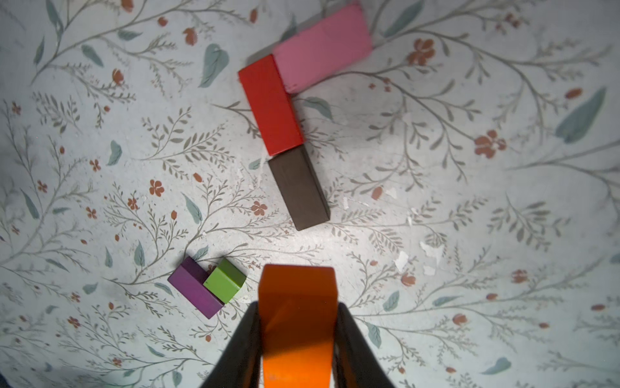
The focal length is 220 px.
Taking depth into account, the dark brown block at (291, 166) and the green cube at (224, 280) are 0.13 metres apart.
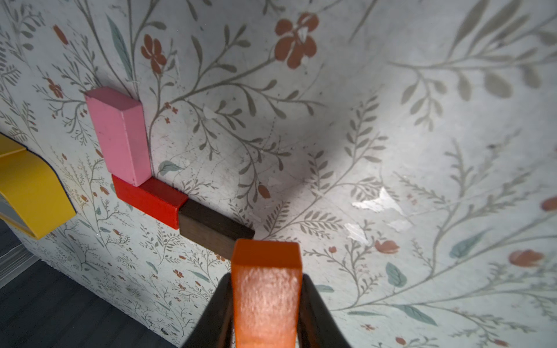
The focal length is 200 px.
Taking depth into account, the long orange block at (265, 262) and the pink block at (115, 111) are 0.12 metres apart.
